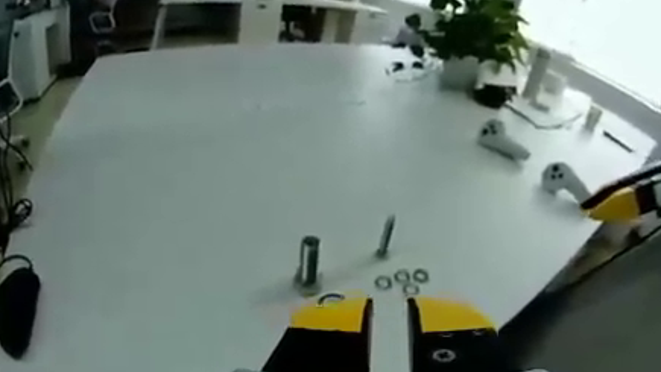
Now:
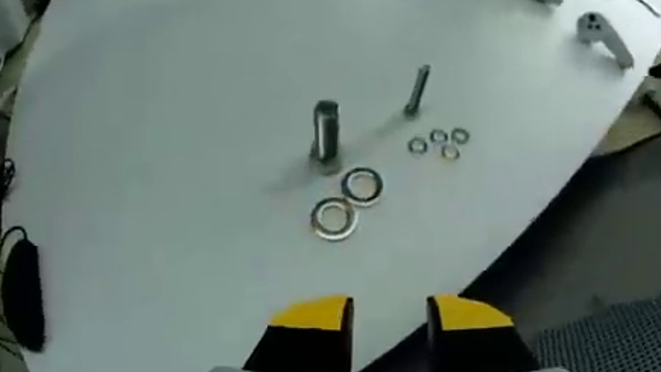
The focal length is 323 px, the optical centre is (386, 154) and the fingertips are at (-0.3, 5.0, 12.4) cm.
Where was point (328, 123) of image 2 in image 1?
[311, 254]
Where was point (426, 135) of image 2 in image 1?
[391, 275]
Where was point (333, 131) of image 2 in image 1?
[314, 261]
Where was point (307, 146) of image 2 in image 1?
[293, 270]
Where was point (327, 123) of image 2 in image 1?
[310, 254]
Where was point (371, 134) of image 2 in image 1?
[346, 268]
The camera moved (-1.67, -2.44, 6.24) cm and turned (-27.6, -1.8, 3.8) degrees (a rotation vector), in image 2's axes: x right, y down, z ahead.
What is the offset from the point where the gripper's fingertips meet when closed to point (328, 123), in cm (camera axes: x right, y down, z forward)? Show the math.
In image 1: (311, 254)
Lens distortion: too large to triangulate
Depth by eye ≈ 22.6 cm
Right of the camera = (x − centre x) × depth ÷ focal length = (328 − 386) × 22.6 ÷ 323 = -4.1 cm
Down from the camera = (y − centre y) × depth ÷ focal length = (123 − 154) × 22.6 ÷ 323 = -2.2 cm
From the fingertips = (right, down, depth) − fingertips = (-4.1, -2.2, 22.6) − (-0.3, 5.0, 12.4) = (-3.8, -7.2, 10.2) cm
Between the fingers? no
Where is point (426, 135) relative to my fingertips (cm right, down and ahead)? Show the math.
In image 1: (391, 275)
Lens distortion: too large to triangulate
Depth by eye ≈ 30.8 cm
Right of the camera = (x − centre x) × depth ÷ focal length = (426 − 386) × 30.8 ÷ 323 = 3.8 cm
Down from the camera = (y − centre y) × depth ÷ focal length = (135 − 154) × 30.8 ÷ 323 = -1.8 cm
From the fingertips = (right, down, depth) − fingertips = (3.8, -1.8, 30.8) − (-0.3, 5.0, 12.4) = (4.1, -6.8, 18.4) cm
Between the fingers? no
